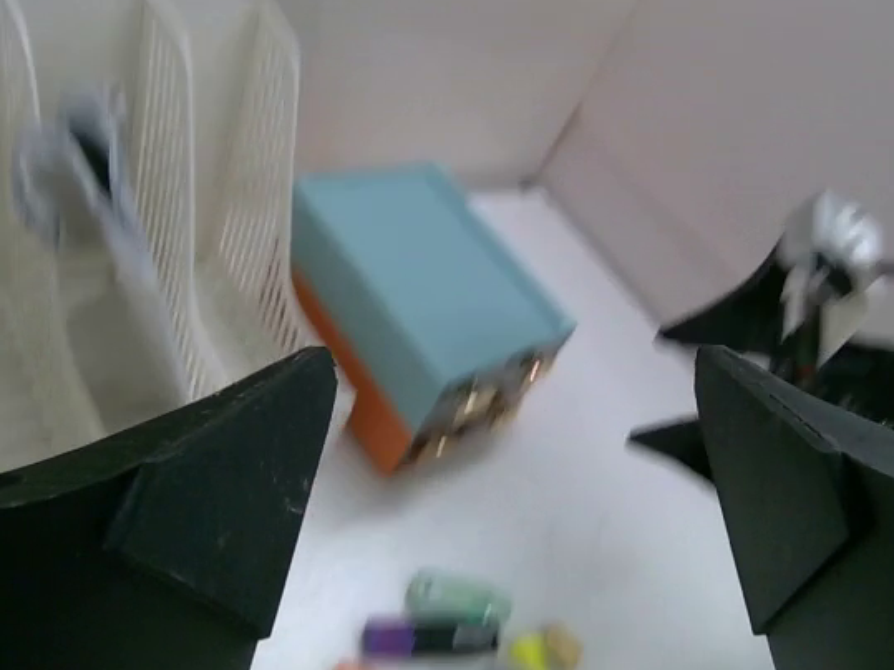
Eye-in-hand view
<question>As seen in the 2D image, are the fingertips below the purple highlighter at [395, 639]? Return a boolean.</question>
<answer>False</answer>
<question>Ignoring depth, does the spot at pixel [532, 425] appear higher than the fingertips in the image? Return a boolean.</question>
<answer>False</answer>
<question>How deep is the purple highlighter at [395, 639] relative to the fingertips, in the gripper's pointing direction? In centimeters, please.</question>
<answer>1.4</answer>
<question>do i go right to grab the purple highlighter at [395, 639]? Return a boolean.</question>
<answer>False</answer>
